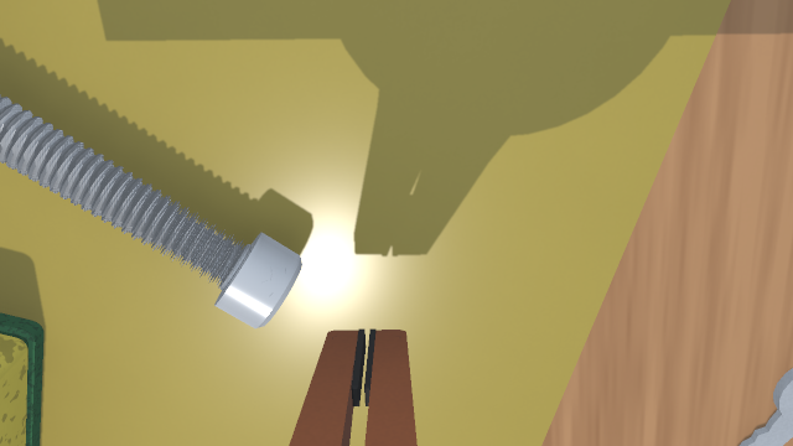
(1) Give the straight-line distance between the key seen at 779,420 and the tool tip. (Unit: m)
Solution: 0.110 m
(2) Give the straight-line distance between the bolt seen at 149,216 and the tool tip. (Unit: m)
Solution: 0.051 m
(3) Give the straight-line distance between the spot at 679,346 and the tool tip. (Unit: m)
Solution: 0.079 m
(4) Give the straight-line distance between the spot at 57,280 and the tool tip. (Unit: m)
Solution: 0.079 m
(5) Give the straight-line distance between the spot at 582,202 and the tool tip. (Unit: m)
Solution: 0.055 m
